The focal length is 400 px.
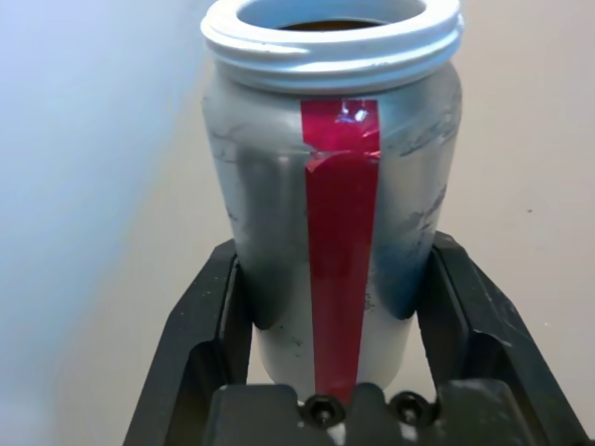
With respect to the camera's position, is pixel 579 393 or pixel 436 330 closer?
pixel 436 330

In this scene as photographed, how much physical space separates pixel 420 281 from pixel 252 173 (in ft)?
0.174

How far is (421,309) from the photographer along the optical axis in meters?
0.103

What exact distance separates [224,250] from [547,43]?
0.808 ft

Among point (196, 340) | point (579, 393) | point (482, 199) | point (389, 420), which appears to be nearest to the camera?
point (389, 420)

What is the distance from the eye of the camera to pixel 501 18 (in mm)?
278

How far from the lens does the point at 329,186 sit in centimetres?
6.9

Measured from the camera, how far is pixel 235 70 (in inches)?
2.57

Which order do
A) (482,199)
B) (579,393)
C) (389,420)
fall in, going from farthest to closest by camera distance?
1. (482,199)
2. (579,393)
3. (389,420)

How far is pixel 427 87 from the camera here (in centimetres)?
6.6

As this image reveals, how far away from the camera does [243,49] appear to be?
6.1cm

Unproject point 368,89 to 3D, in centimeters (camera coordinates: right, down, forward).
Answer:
(1.1, -2.1, 6.2)

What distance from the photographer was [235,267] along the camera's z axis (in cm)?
10.0

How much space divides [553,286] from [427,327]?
11.7 cm

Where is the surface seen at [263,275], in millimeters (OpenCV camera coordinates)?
(-8, 12, 90)

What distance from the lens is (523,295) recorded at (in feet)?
0.612

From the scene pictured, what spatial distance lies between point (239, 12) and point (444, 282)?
70 millimetres

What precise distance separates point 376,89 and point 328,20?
0.109 feet

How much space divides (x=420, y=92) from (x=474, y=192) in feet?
0.613

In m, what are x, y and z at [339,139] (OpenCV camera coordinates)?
(0.007, -0.014, 0.065)

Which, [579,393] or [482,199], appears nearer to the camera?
[579,393]

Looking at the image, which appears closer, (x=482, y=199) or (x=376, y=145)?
(x=376, y=145)

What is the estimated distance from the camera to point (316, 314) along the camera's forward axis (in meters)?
0.090
